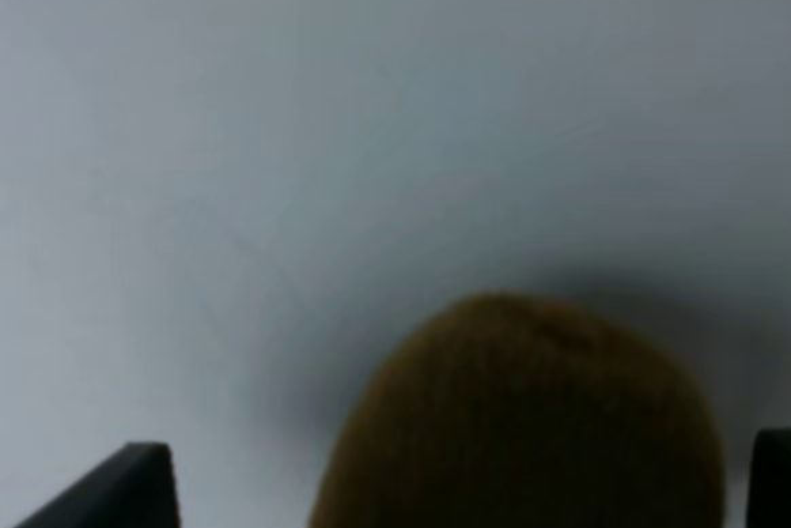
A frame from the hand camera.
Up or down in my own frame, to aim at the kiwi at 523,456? up
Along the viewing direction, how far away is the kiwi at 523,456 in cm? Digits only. 11
